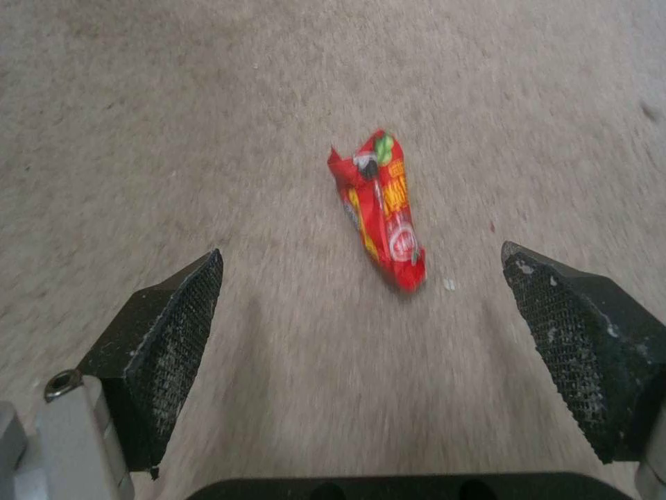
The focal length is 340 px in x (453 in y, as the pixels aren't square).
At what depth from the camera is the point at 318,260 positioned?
0.545ft

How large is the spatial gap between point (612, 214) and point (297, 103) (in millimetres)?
190

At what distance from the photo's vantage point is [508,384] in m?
0.151

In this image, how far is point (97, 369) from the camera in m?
0.074

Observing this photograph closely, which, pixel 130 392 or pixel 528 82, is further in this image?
pixel 528 82

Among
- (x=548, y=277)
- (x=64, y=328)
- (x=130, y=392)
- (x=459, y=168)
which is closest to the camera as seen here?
(x=130, y=392)

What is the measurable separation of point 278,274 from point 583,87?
0.235 meters

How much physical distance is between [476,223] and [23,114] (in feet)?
0.809

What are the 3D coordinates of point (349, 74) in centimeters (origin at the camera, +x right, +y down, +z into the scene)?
(0.9, -8.5, 21.9)

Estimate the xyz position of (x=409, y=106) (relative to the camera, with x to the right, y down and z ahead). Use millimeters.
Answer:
(47, -67, 213)

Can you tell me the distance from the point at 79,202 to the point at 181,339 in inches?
4.51

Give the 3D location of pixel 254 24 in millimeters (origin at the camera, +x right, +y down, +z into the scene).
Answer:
(-55, -114, 228)

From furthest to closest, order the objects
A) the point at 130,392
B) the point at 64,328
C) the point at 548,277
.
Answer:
1. the point at 64,328
2. the point at 548,277
3. the point at 130,392

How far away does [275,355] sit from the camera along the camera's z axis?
0.480ft

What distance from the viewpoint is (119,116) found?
187 millimetres

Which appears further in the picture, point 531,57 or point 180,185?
point 531,57

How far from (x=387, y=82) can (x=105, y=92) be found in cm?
16.8

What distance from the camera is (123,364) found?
0.243 feet

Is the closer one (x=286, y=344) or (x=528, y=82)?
(x=286, y=344)

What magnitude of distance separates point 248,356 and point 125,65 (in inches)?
6.20

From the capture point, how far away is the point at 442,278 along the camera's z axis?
16.8 cm

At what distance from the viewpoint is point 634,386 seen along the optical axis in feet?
0.238

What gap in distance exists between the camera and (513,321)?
0.163m
